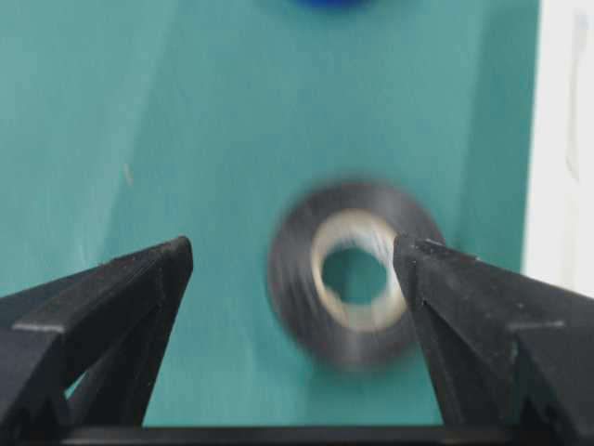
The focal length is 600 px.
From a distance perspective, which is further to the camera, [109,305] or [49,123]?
[49,123]

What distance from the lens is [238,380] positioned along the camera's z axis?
22.6 cm

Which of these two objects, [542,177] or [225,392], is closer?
[225,392]

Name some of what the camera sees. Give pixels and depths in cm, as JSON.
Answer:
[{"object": "black tape roll", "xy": [297, 280], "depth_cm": 22.1}]

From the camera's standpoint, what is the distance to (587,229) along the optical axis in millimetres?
257

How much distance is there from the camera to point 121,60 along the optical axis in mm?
256

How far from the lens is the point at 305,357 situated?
231mm

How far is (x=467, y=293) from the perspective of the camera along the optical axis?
104 mm

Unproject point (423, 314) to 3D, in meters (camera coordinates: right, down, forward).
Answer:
(0.030, 0.019, 0.140)

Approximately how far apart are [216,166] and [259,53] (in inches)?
2.23

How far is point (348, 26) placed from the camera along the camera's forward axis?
0.898 ft

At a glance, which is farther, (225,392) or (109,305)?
(225,392)

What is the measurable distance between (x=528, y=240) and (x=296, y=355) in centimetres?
10.9

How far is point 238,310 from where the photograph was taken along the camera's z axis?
0.764 ft

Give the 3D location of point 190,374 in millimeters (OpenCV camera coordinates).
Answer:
(-38, 53, 224)

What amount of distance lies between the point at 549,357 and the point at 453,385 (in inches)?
1.88

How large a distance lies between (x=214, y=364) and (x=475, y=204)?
0.418 feet

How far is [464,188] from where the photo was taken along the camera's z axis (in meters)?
0.26
